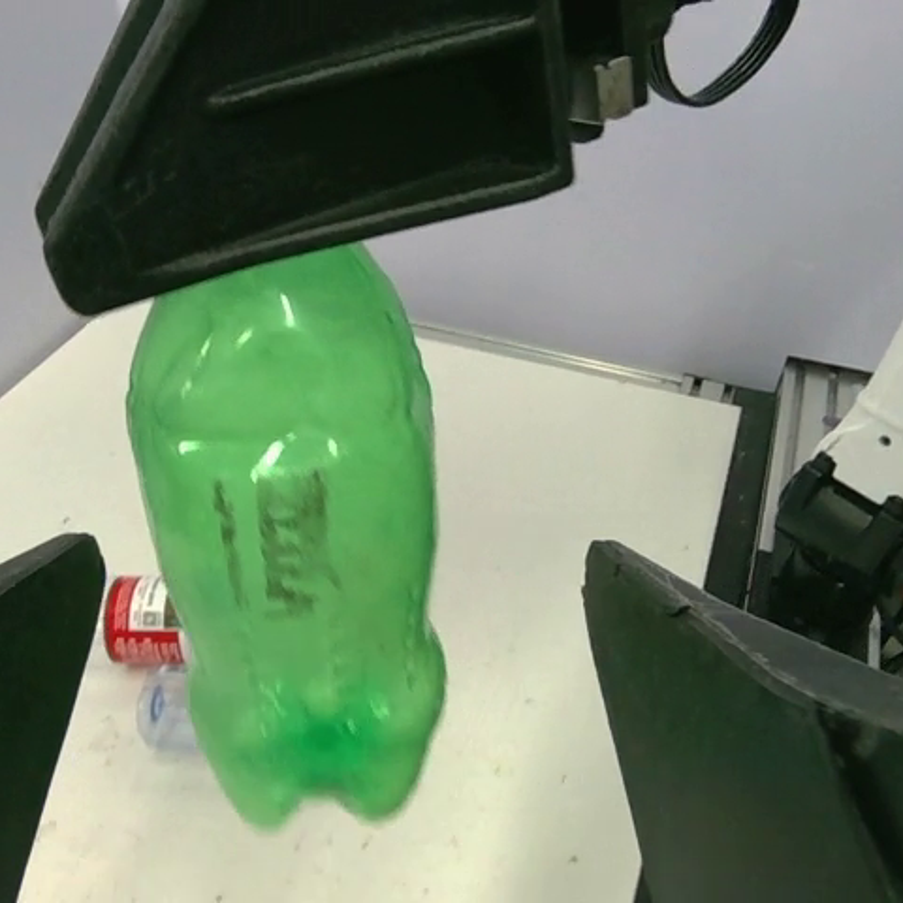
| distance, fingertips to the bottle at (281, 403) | 3.3cm |
